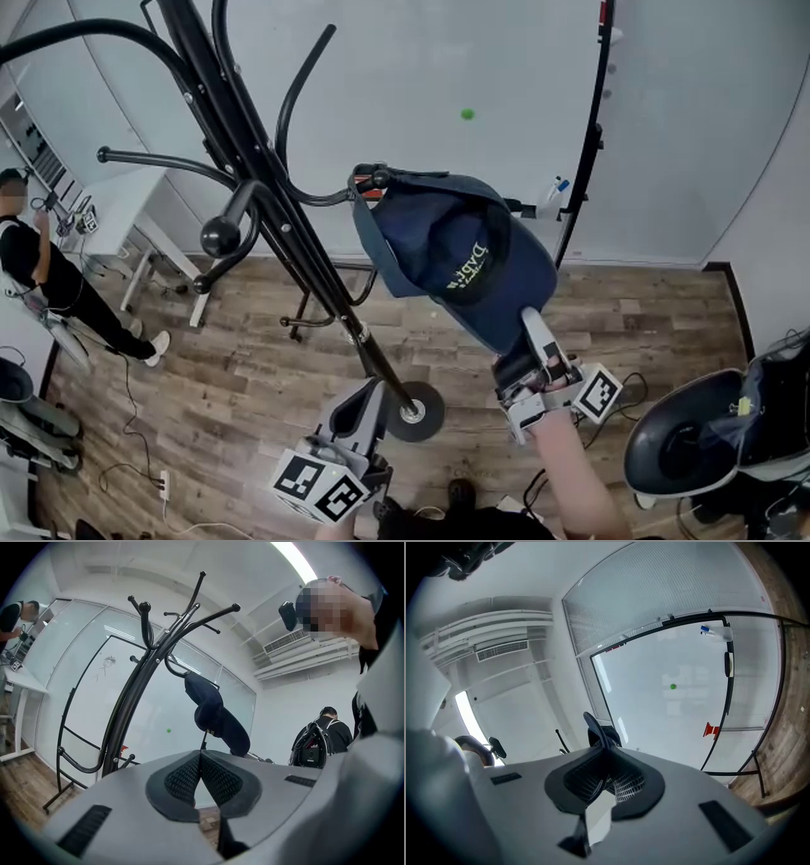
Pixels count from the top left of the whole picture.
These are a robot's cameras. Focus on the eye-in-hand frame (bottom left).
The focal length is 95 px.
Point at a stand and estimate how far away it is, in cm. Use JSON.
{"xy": [146, 661], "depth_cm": 19.4}
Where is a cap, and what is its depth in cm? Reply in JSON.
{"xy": [214, 715], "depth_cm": 22.2}
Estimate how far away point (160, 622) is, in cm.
108.5
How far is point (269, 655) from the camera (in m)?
1.582
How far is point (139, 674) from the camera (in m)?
0.185
